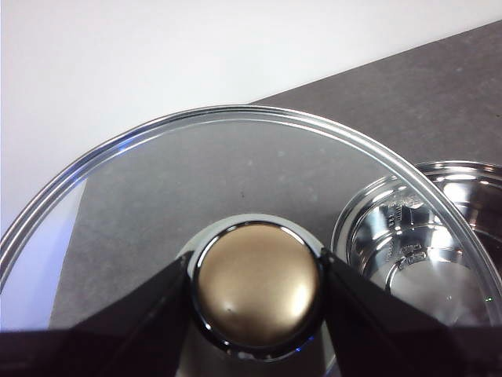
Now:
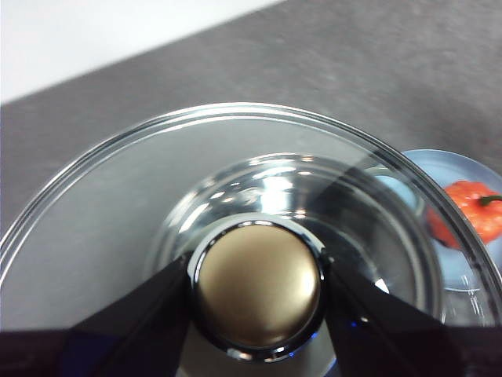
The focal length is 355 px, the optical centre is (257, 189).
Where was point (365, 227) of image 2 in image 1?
out of view
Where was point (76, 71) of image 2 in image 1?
[271, 92]
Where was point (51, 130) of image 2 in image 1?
[248, 136]
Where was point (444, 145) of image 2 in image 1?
out of view
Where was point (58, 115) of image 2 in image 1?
[254, 125]
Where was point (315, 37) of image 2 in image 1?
[499, 66]
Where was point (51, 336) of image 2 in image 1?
on the gripper
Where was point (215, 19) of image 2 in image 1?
[395, 50]
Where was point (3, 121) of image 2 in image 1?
[214, 127]
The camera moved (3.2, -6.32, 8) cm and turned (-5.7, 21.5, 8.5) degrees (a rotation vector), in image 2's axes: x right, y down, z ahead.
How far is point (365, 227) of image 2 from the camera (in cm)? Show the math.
Match in image 1: out of view, so can't triangulate
Depth ≈ 17.4 cm
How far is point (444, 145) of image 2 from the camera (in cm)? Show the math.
Match in image 1: out of view, so can't triangulate
Depth ≈ 54.5 cm
